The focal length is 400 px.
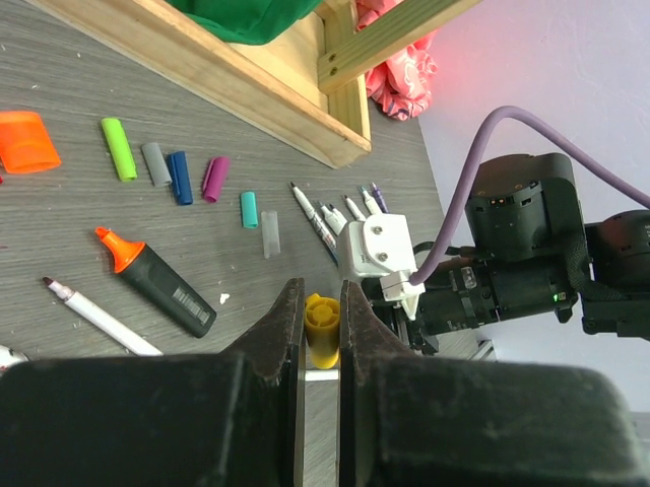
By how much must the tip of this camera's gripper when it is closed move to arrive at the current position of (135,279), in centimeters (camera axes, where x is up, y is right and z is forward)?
(-0.5, -11.7, 9.8)

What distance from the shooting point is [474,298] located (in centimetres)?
29.1

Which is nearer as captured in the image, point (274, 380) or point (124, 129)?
point (274, 380)

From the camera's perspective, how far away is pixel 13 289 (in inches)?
8.23

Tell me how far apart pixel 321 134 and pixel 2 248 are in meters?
0.280

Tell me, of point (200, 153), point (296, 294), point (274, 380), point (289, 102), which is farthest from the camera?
point (289, 102)

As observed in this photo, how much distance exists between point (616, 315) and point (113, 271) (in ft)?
1.050

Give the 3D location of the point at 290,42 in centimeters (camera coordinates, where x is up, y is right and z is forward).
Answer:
(23.6, -4.0, 45.9)

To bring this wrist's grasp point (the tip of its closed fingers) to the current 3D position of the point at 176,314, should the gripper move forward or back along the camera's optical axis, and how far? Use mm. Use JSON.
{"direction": "forward", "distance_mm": 117}

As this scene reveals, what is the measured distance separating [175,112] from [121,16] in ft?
0.240

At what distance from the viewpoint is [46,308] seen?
0.218m

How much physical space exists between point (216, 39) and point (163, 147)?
0.091 meters

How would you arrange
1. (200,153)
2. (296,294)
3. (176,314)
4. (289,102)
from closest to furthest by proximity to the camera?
1. (296,294)
2. (176,314)
3. (200,153)
4. (289,102)

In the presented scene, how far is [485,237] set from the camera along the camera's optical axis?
0.884 feet

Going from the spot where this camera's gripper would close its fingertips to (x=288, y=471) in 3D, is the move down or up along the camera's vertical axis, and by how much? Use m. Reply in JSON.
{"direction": "down", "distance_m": 0.032}

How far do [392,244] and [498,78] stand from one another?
0.594 metres

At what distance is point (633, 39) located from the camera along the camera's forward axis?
1.922 feet

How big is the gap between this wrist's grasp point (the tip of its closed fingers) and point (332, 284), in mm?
275

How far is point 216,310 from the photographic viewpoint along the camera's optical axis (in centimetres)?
30.4

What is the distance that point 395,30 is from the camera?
1.371 feet

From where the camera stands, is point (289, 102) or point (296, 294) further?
point (289, 102)

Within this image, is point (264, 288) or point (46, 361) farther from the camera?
point (264, 288)

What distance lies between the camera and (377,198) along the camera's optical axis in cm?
53.5

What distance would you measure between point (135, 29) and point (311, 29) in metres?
0.285

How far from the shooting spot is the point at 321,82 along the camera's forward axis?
18.89 inches

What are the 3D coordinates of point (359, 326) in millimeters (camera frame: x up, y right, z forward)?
(-20, 8, 98)

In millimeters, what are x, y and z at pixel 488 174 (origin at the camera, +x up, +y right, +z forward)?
(47, 109, 264)
